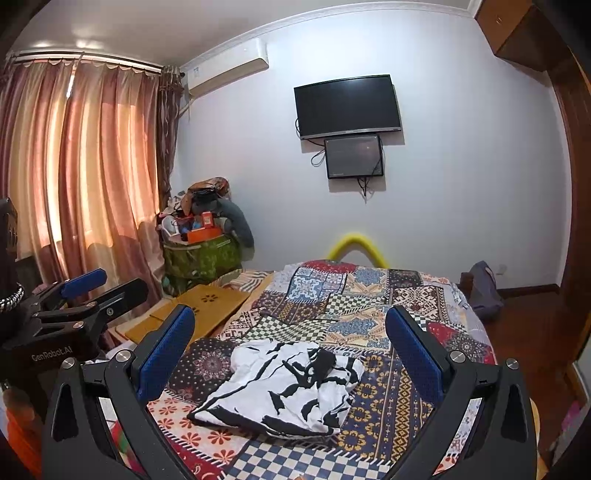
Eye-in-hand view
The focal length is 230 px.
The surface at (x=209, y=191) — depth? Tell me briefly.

The camera is 1.77 metres from the surface at (x=209, y=191).

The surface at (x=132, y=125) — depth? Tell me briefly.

The camera is 1.50 metres from the surface at (x=132, y=125).

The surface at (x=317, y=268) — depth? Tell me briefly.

The camera is 1.01 metres from the surface at (x=317, y=268).

